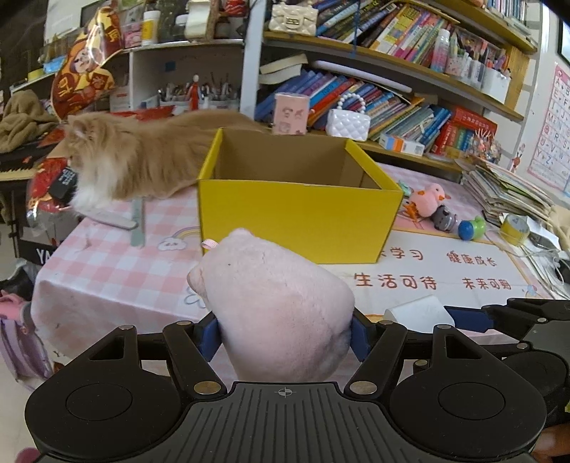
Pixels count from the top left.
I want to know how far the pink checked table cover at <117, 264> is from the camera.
12.1in, roughly.
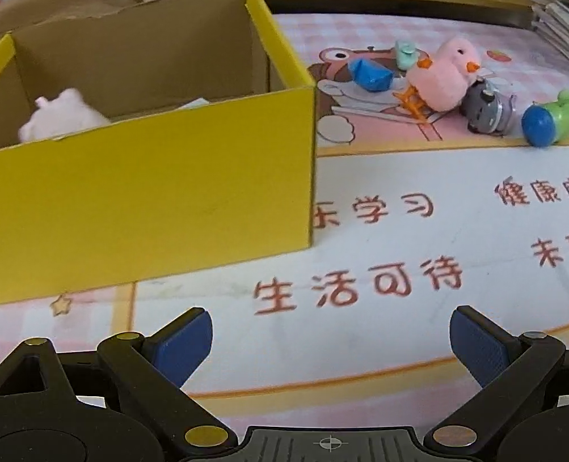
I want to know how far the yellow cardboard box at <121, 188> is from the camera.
8.1in, roughly.
